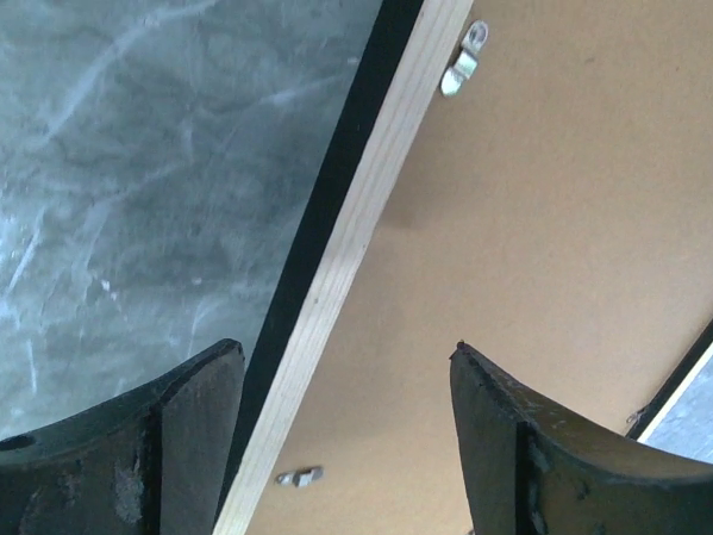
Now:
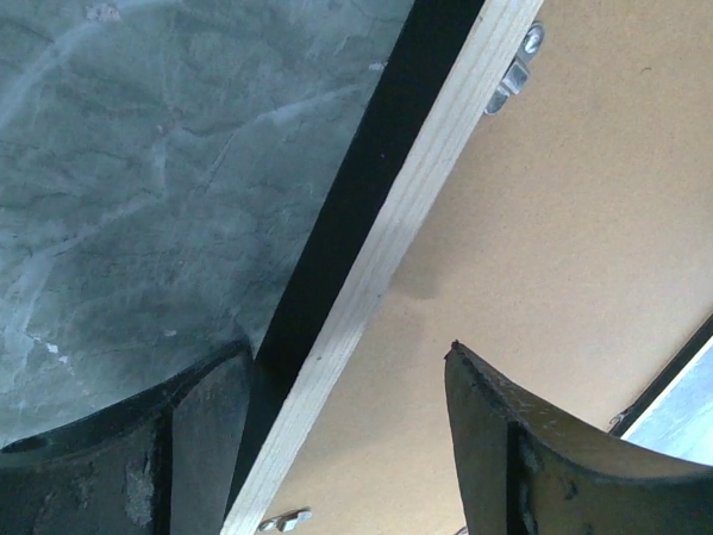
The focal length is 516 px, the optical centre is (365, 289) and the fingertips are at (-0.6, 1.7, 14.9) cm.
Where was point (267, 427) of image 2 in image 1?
[275, 365]
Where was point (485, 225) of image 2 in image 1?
[458, 195]
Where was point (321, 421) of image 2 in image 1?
[325, 367]
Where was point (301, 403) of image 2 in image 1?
[306, 338]
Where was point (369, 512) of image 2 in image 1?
[382, 484]
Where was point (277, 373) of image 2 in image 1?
[285, 316]
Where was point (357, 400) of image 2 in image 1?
[359, 357]
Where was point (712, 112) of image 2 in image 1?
[667, 102]
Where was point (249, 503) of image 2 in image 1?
[263, 442]
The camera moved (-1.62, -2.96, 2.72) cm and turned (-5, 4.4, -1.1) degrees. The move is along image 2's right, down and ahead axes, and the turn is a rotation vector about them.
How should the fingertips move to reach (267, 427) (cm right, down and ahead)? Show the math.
Match in image 1: (275, 365)
Lens distortion: small
With the camera's turn undone = (275, 365) rotated by (5, -4.4, 1.1) degrees = (233, 318)
Shift in y = 318 - 427 = -109 px
Pixels from centre = 318 - 289 = 29 px
Depth = (focal length * move down - pixels from centre * move ahead) / shift = (516 * (-2.96) - 29 * 2.72) / (-109) = (-1527.36 - 78.88) / (-109) = -1606.24 / (-109) = 14.7 cm
Right of the camera = (x - centre x) * depth / focal length = (267 - 365) * 14.7 / 516 = -2.8 cm
Down from the camera = (y - centre y) * depth / focal length = (427 - 289) * 14.7 / 516 = 3.9 cm
Offset = (right, down, depth) - fingertips = (-2.8, 3.9, 14.7) - (-0.6, 1.7, 14.9) = (-2.2, 2.2, -0.2) cm
Between the fingers? maybe
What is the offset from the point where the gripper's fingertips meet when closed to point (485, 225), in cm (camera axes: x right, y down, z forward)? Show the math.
Match in image 1: (458, 195)
Lens distortion: small
With the camera's turn undone = (458, 195) rotated by (5, -4.4, 1.1) degrees = (421, 150)
Shift in y = 150 - 225 = -75 px
Pixels from centre = 150 - 289 = -139 px
Depth = (focal length * move down - pixels from centre * move ahead) / shift = (516 * (-2.96) - (-139) * 2.72) / (-75) = (-1527.36 - (-378.08)) / (-75) = -1149.28 / (-75) = 15.3 cm
Right of the camera = (x - centre x) * depth / focal length = (485 - 365) * 15.3 / 516 = 3.6 cm
Down from the camera = (y - centre y) * depth / focal length = (225 - 289) * 15.3 / 516 = -1.9 cm
Offset = (right, down, depth) - fingertips = (3.6, -1.9, 15.3) - (-0.6, 1.7, 14.9) = (4.2, -3.6, 0.4) cm
Between the fingers? no
